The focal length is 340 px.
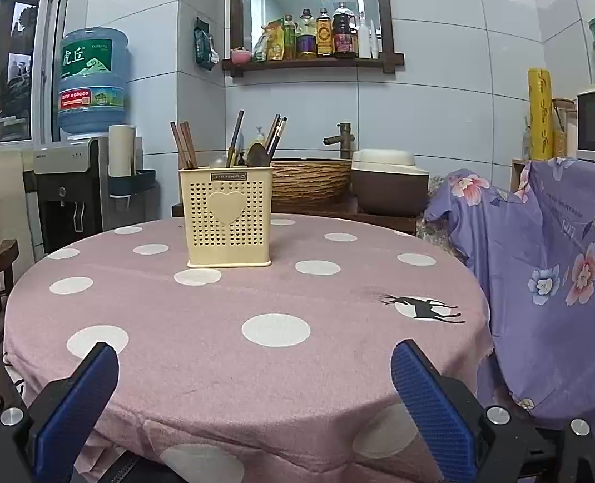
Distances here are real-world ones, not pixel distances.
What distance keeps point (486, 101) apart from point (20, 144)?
1.886 m

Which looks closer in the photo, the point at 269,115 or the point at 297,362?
the point at 297,362

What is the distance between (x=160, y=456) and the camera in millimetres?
214

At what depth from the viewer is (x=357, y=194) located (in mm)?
1013

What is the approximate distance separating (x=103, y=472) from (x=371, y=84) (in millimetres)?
1489

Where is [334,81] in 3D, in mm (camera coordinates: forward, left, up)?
(1348, -173, 681)

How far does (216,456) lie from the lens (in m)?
0.214

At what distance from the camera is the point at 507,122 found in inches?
48.00

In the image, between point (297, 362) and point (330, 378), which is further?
point (297, 362)

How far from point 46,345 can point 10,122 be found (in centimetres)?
117.7

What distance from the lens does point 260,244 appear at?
1.774ft

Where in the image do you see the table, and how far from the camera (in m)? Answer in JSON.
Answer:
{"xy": [198, 333], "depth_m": 0.339}

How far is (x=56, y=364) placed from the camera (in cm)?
24.7

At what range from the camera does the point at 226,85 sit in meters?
1.445

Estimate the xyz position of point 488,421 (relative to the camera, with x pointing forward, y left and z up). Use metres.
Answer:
(0.067, -0.049, -0.044)

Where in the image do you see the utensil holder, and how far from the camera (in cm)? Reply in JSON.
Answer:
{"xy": [229, 216], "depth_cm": 51.7}

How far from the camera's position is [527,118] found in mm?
1187

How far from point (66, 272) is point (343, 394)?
0.490 metres

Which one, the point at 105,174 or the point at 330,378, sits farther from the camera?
the point at 105,174
